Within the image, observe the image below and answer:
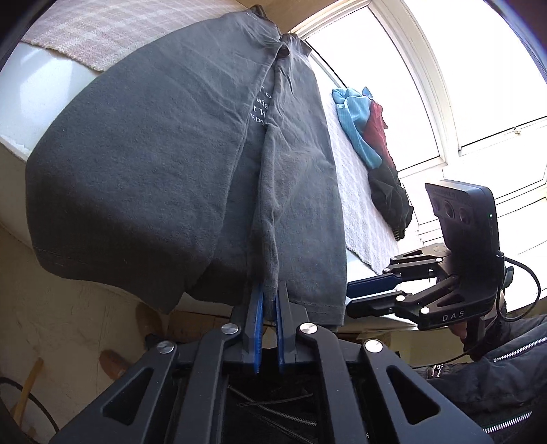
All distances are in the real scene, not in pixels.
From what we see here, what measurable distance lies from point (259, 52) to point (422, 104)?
0.822 m

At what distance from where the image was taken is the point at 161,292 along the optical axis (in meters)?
0.093

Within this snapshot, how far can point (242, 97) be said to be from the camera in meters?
0.146

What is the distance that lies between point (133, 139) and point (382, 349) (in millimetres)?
138

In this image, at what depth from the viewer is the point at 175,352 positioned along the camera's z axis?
0.060 metres

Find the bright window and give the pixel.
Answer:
(444, 68)

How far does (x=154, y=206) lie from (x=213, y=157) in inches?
1.82

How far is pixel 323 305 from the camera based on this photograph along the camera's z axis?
144 mm

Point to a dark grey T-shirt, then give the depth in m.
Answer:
(164, 164), 0.090 m

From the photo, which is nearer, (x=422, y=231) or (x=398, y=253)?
(x=398, y=253)

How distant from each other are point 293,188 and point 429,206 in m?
1.475

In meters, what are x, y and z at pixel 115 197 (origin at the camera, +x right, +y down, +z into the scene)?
(-0.065, -0.015, 0.070)

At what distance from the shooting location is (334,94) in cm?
44.6

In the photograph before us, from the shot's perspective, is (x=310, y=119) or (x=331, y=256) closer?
(x=331, y=256)

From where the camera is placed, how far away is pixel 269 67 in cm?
20.2

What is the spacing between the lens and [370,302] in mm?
167

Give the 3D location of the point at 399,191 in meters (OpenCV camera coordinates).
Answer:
(0.309, -0.097, 0.432)

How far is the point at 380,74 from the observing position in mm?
560

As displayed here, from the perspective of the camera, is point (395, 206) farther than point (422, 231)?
No
